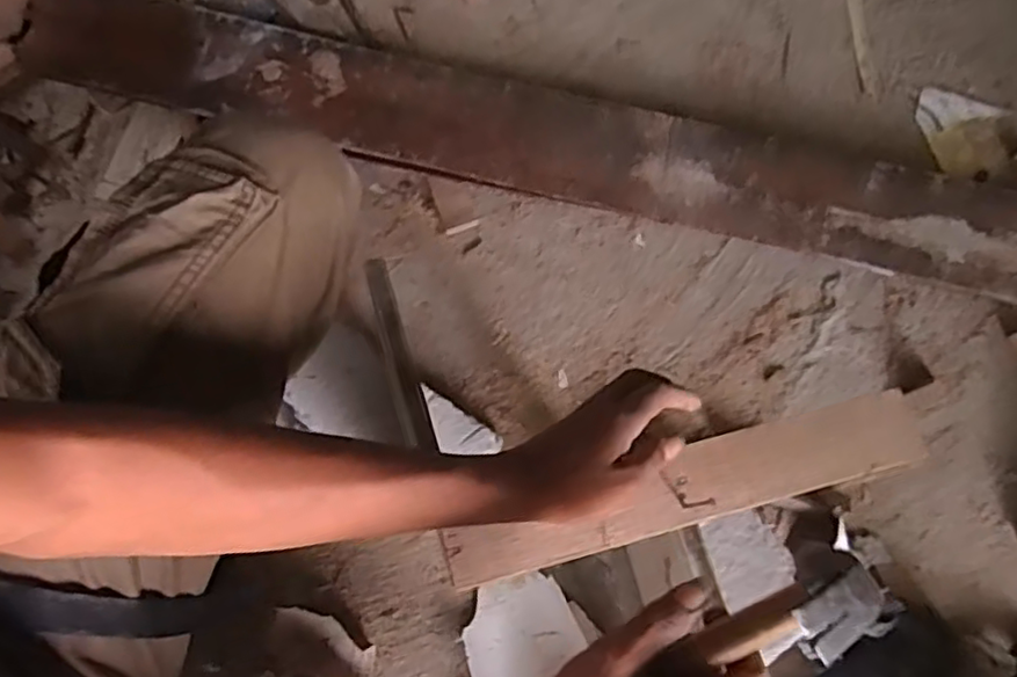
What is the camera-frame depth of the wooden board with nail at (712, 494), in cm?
50.1
